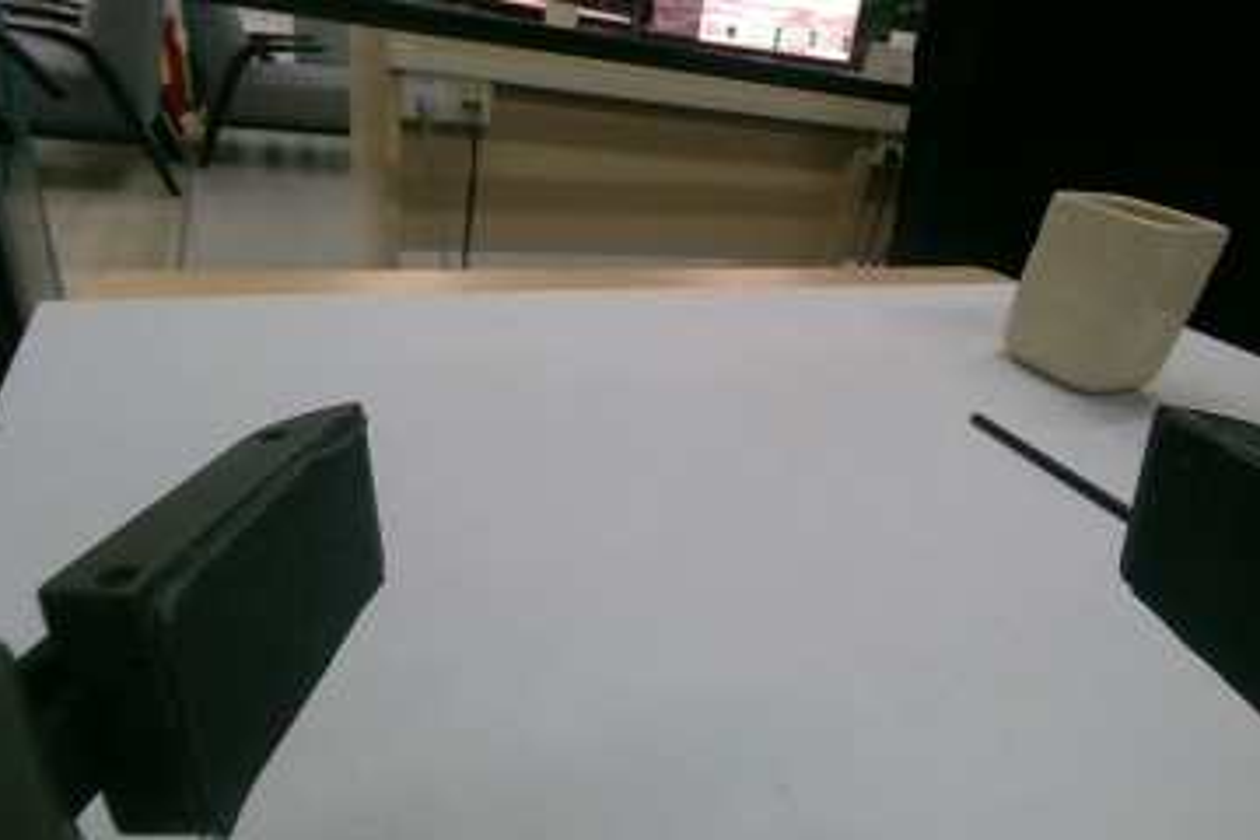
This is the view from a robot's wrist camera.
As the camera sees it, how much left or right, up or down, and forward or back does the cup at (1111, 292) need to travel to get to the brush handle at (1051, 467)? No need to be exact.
3 inches left; 4 inches down; 3 inches back
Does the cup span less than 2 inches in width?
no
